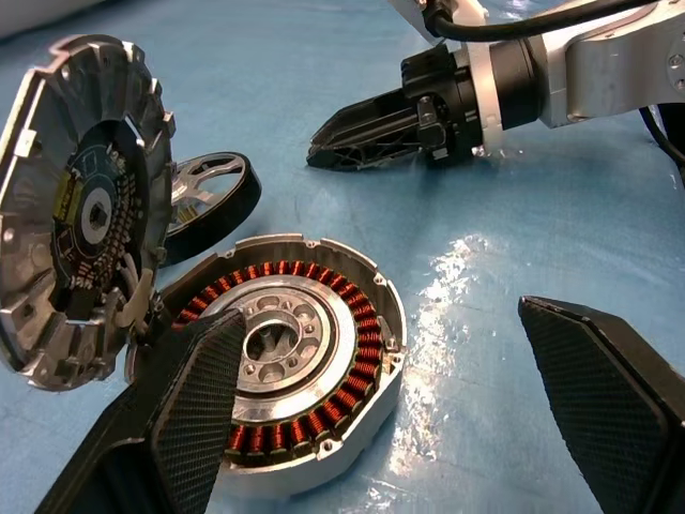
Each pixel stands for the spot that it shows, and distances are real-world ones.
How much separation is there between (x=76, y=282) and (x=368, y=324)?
8.5cm

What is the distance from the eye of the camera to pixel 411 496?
136 millimetres

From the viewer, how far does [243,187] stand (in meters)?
0.191

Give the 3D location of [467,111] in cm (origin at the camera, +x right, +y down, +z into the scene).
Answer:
(6.3, -7.5, 21.1)

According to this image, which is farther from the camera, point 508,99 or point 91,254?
point 508,99

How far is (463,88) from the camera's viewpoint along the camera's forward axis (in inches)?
8.28

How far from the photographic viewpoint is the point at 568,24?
158 mm

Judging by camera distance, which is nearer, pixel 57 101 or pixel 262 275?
pixel 57 101

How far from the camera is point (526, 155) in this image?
10.02 inches

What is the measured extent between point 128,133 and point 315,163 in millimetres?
144

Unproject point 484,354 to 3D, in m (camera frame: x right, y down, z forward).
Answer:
(0.058, 0.038, 0.170)

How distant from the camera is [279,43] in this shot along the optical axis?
0.368 meters

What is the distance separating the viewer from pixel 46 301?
0.284 feet

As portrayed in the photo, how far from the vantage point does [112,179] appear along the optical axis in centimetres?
11.1

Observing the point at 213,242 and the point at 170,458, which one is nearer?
the point at 170,458

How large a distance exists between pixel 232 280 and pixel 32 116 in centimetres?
9.0

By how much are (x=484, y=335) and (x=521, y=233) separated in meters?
0.068
